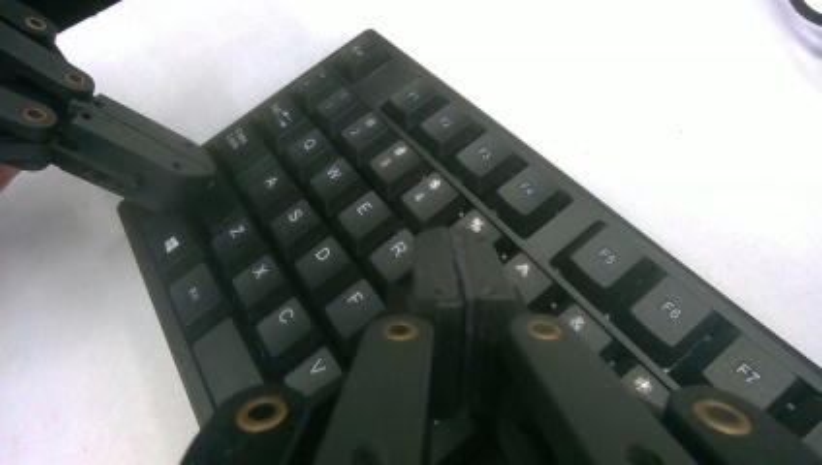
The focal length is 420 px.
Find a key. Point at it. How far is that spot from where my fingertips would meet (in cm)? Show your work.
Where the fingertips would meet: pixel (443, 257), depth ≈ 11.2 cm
Key: pixel (223, 359), depth ≈ 12.1 cm
Forward = object depth − fingertip depth = 12.1 − 11.2 = 0.9 cm
Right of the fingertips ≈ -6.2 cm
Down from the fingertips ≈ 3.0 cm
Total distance = √(forward² + right² + down²) = √(0.9² + (-6.2)² + 3.0²) = 6.9 cm
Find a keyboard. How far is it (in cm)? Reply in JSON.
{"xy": [363, 159], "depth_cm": 14.4}
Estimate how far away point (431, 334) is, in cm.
6.6
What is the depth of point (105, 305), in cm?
16.0
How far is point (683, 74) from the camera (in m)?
0.16
